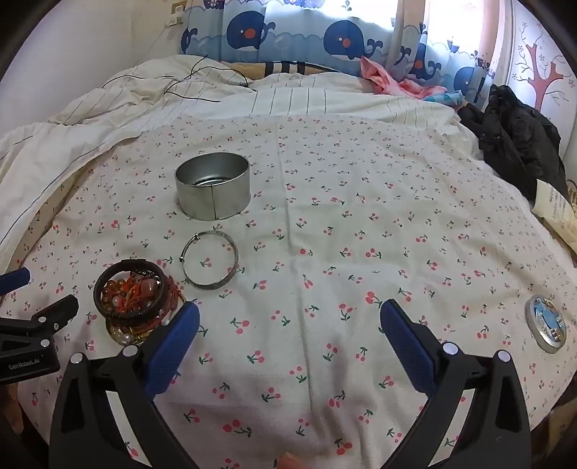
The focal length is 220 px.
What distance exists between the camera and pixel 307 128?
452 millimetres

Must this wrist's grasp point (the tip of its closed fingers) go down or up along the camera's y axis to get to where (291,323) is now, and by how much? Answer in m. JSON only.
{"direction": "down", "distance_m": 0.025}

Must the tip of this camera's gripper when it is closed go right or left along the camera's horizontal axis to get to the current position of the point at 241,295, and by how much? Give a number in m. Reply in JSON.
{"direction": "left", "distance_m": 0.044}

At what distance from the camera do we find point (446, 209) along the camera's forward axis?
0.929 feet

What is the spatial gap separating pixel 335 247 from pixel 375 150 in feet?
0.91

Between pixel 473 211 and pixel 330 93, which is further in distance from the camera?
pixel 330 93

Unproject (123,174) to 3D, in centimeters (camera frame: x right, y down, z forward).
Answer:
(-33.0, -13.5, 33.8)

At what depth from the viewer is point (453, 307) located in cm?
16.8

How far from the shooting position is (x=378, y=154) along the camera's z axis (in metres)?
0.39

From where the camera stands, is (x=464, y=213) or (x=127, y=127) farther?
(x=127, y=127)

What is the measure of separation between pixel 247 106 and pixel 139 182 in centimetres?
43.3

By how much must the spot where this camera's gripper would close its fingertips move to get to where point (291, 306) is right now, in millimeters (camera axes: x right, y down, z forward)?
(0, 15, 43)

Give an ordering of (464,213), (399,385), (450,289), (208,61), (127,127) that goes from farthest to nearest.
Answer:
1. (208,61)
2. (127,127)
3. (464,213)
4. (450,289)
5. (399,385)

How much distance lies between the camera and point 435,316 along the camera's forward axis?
16.6 cm

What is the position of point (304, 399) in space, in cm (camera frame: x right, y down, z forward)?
(1.0, 10.6, 12.4)

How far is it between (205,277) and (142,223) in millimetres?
124

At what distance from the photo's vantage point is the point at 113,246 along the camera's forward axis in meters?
0.22

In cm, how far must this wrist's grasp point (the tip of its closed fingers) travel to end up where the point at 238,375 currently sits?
6.5

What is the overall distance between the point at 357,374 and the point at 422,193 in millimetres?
293

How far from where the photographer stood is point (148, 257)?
20.7 centimetres

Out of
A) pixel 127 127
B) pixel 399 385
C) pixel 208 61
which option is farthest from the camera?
pixel 208 61

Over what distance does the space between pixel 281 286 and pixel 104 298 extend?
0.566 ft

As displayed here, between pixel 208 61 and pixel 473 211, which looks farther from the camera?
pixel 208 61

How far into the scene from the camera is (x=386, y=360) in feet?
0.47

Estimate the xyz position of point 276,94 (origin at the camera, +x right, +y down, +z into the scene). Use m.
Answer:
(-0.040, -0.464, 0.588)

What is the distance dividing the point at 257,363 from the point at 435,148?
2.157 ft

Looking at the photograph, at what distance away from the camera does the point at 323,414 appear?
0.12m
